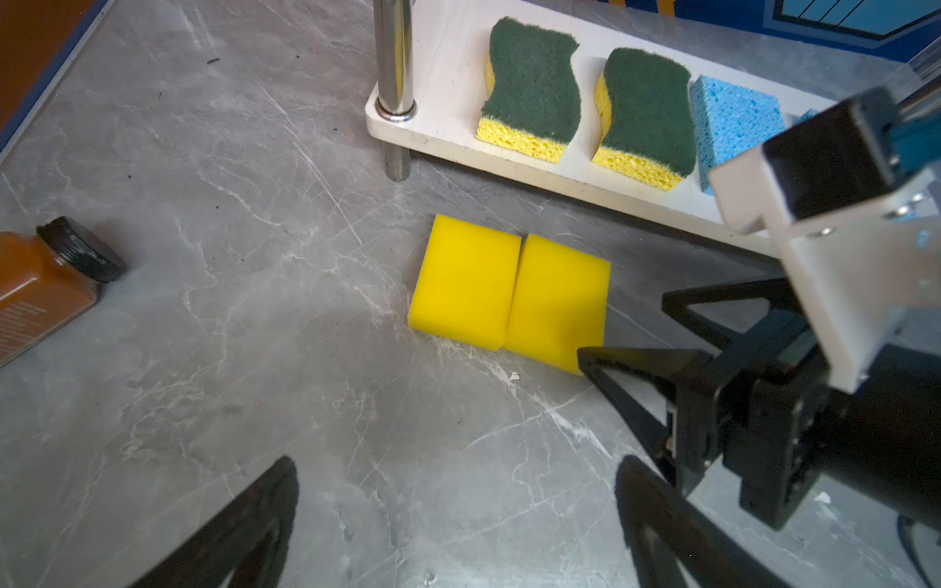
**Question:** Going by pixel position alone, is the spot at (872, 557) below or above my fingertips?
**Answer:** Below.

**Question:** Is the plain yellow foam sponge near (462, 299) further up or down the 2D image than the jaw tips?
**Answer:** Up.

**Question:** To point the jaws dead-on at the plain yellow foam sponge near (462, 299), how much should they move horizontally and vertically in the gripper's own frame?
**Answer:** 0.2 in to the right, 1.0 in down.

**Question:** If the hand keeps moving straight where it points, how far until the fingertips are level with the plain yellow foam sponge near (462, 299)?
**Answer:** 5.9 in.

